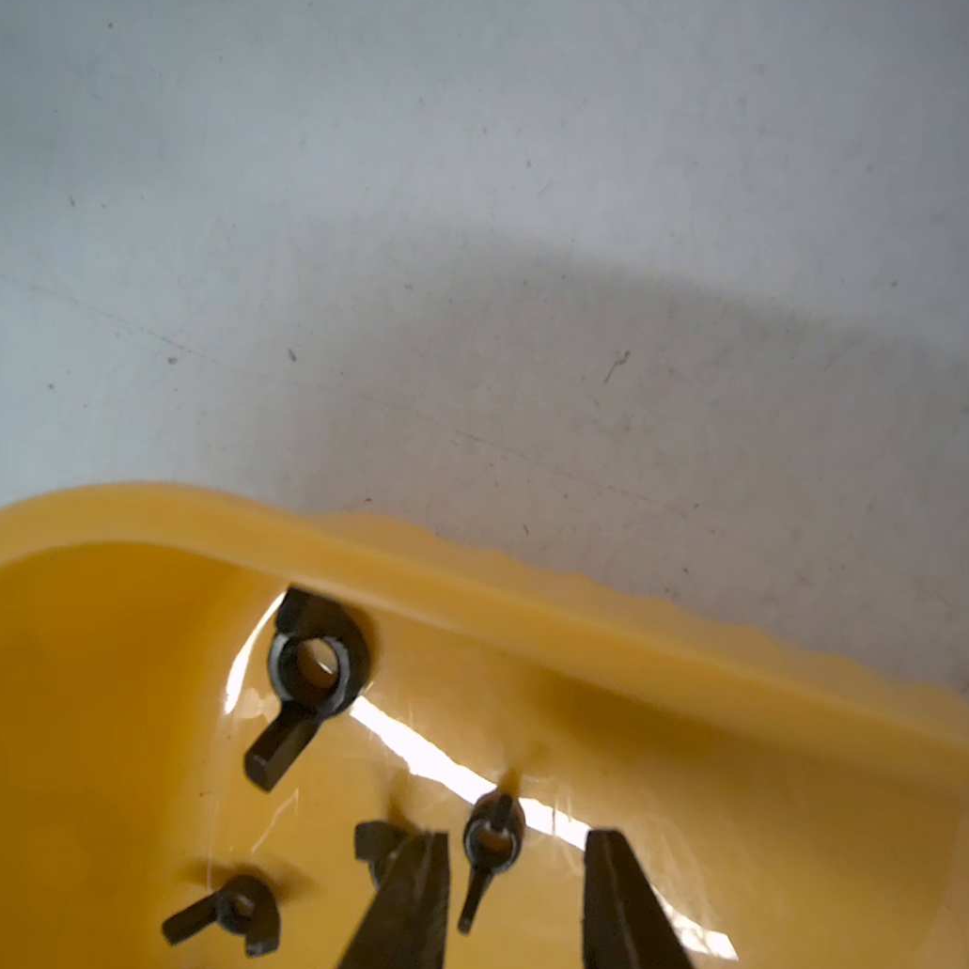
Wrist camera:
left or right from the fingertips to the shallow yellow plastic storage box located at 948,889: right
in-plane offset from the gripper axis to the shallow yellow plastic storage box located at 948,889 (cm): right: 7.7, down: 2.2
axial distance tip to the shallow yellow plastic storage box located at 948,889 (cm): 1.2
